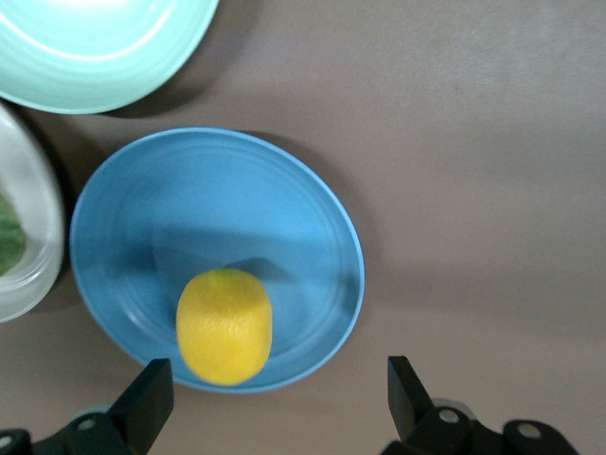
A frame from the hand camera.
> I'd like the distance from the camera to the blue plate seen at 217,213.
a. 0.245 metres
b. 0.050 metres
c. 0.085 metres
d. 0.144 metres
a
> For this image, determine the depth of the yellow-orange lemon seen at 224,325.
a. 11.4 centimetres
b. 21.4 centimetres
b
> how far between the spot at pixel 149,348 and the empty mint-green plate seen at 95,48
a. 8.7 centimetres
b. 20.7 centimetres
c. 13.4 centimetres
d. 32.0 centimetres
b
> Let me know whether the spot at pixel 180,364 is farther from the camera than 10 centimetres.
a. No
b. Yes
b
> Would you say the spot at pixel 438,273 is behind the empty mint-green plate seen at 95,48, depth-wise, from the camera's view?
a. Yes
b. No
a
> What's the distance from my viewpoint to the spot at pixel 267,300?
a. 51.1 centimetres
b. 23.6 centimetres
b
